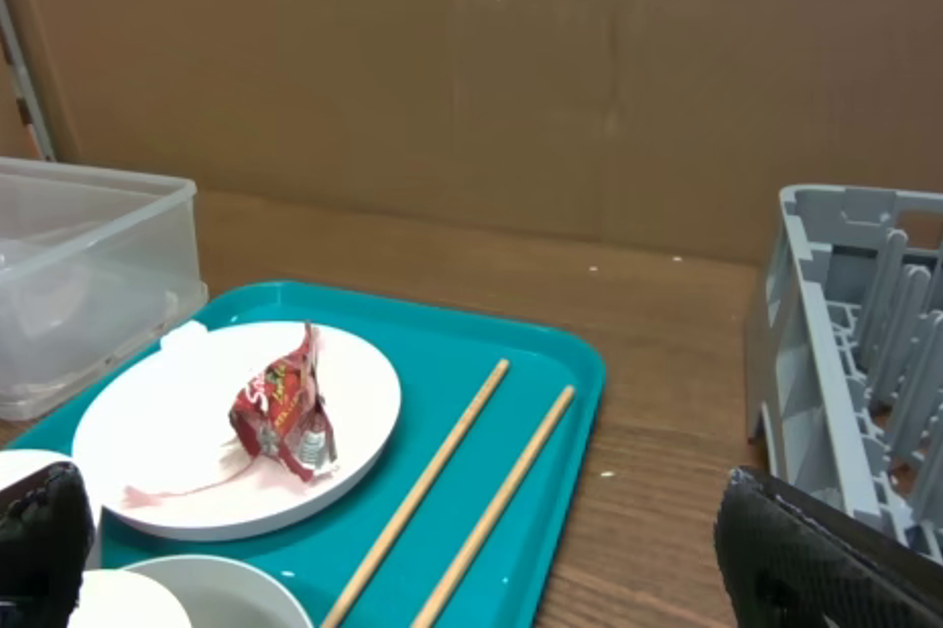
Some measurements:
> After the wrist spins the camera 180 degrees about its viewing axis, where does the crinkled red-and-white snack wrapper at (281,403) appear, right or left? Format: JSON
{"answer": "right"}
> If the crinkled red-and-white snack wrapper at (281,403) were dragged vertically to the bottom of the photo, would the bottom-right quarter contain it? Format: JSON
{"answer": "no"}
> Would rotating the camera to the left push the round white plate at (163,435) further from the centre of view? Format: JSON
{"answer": "no"}
